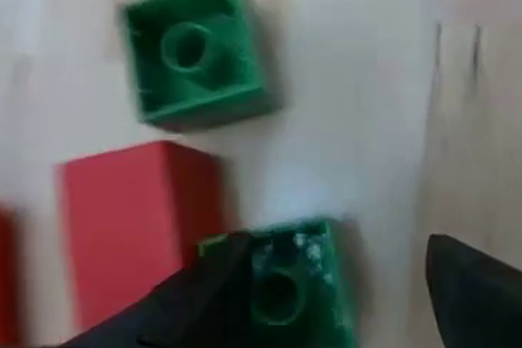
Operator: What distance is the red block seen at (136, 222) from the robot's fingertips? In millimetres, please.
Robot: 48
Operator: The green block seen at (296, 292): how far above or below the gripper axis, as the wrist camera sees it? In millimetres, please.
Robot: down by 7
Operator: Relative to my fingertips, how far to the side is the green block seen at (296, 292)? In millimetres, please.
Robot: left by 11
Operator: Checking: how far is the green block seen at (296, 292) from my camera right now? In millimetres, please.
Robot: 107
